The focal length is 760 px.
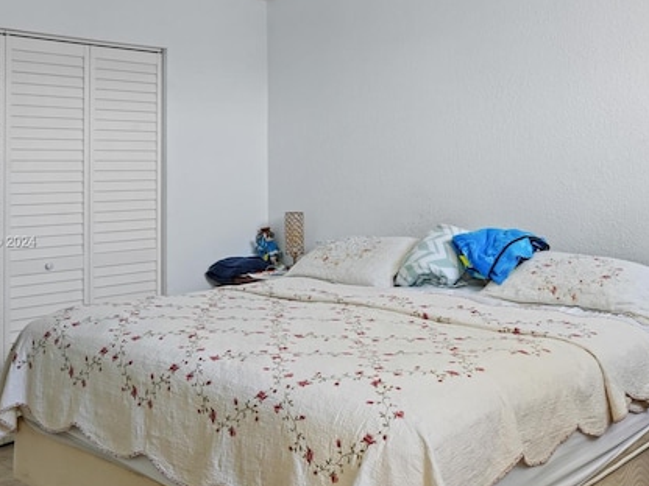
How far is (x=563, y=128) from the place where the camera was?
134 inches

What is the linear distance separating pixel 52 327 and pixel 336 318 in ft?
3.24

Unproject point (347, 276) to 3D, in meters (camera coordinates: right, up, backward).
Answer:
(0.11, -0.16, -3.62)

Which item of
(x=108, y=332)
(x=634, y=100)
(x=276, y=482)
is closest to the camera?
(x=276, y=482)

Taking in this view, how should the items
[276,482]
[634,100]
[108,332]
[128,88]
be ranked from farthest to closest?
[128,88]
[634,100]
[108,332]
[276,482]

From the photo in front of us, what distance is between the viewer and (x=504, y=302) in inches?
120

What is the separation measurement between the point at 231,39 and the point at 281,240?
1.24 meters

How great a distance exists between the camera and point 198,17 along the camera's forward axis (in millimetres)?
4340

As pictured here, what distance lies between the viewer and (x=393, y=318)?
8.90 feet

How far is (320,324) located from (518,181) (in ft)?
4.79

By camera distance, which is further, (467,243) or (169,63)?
(169,63)

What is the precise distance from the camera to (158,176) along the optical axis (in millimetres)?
4275

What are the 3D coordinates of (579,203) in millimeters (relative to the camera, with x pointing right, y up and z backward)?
(1139, 177, -3352)

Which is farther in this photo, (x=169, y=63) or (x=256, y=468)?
(x=169, y=63)

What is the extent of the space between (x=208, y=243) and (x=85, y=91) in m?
1.11

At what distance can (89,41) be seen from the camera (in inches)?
154

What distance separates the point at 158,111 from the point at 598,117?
2335 mm

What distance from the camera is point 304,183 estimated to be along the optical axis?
14.9 feet

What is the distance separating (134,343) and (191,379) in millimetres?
359

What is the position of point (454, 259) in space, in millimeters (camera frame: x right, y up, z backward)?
(587, -74, -3397)

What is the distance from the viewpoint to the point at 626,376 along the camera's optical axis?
2329 mm

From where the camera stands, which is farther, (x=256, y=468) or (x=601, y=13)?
(x=601, y=13)

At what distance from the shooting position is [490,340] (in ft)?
7.62
